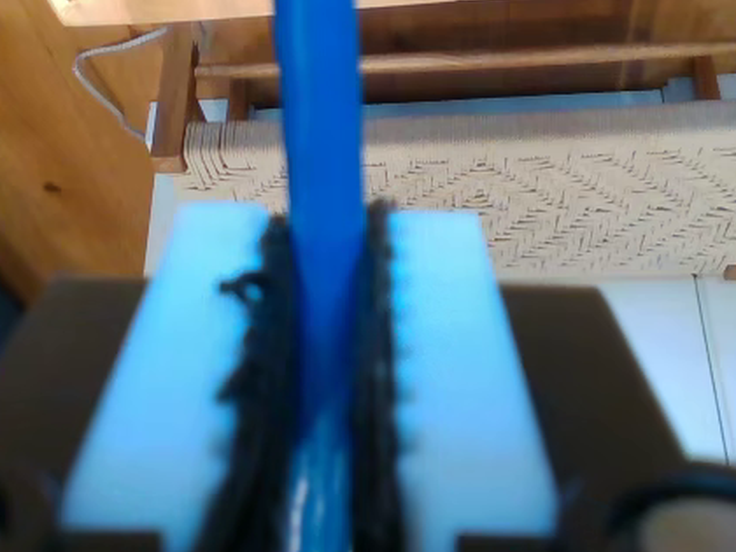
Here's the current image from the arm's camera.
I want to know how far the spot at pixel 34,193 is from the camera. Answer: 206.1 cm
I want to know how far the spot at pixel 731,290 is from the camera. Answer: 158.9 cm
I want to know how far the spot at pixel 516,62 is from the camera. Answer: 149.2 cm
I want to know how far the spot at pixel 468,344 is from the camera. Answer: 8.3 cm
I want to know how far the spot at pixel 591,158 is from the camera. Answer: 139.9 cm
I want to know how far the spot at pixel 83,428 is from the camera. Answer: 7.3 cm
